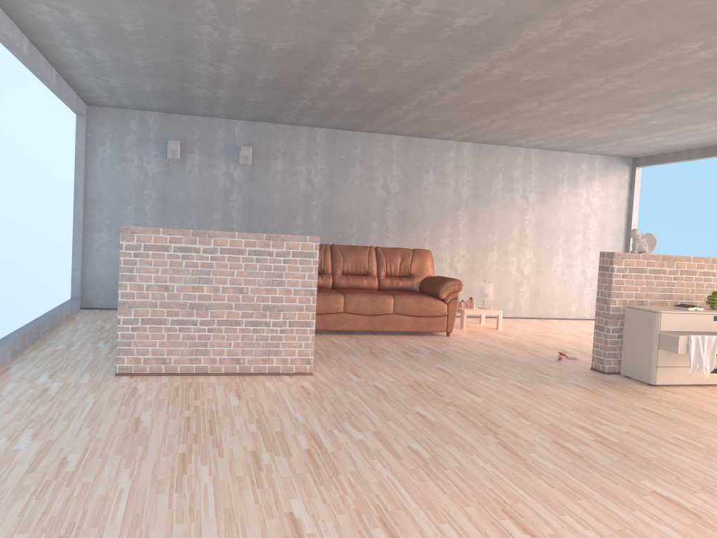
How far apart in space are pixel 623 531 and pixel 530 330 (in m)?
5.74

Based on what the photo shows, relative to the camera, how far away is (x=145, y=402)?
3879mm

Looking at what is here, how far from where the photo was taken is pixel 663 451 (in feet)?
11.3

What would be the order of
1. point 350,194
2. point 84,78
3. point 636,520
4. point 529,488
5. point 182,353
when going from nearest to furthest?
point 636,520, point 529,488, point 182,353, point 84,78, point 350,194

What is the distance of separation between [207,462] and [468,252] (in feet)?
21.7

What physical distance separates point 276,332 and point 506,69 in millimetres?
2765

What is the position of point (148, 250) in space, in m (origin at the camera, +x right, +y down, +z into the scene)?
(-1.48, -0.13, 4.51)

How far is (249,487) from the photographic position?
268 centimetres

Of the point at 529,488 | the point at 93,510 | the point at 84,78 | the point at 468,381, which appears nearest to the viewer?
the point at 93,510

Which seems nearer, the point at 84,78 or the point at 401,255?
the point at 84,78

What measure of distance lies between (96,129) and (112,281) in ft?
6.12

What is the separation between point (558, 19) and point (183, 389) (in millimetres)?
3355

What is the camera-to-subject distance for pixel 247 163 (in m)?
8.05

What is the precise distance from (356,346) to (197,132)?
12.0ft

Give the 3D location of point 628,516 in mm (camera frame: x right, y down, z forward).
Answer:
(1094, 1005, 2582)

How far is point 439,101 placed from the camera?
6409 millimetres

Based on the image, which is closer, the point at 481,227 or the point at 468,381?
the point at 468,381

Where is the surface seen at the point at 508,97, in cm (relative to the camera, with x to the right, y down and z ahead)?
(143, -163, 609)

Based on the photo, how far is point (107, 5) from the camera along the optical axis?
4.13 metres

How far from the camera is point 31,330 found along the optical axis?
17.9 feet

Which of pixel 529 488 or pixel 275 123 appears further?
pixel 275 123

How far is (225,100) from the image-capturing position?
6.96m

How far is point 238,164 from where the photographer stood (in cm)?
820
